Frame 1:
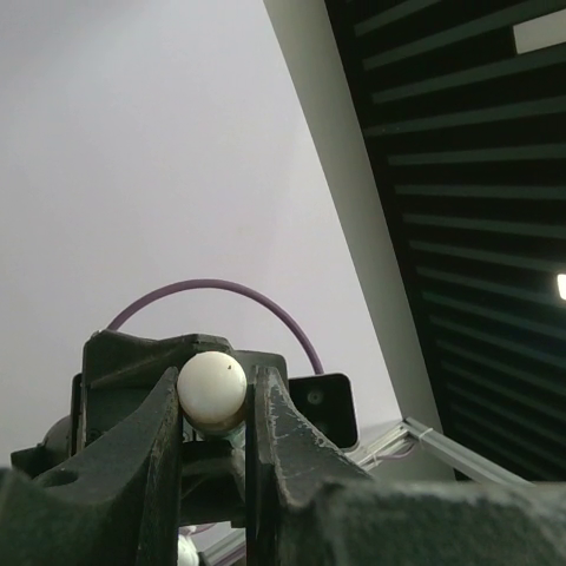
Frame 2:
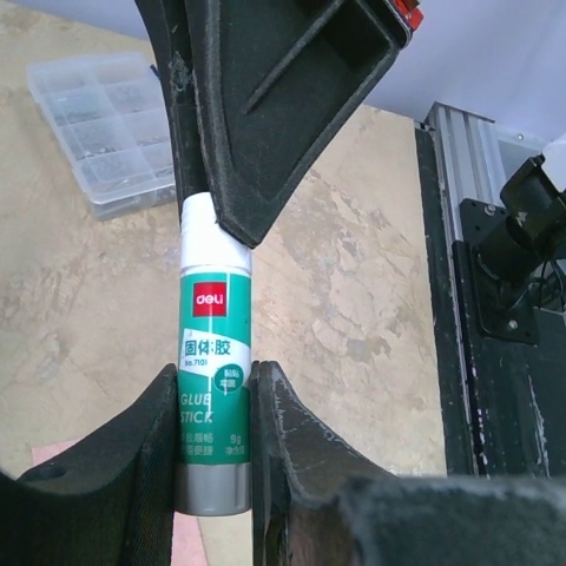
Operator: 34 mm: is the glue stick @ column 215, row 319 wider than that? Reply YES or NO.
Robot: NO
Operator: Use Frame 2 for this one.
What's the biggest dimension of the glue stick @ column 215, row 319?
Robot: 74 mm
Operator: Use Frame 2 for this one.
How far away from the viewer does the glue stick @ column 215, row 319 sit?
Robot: 128 mm
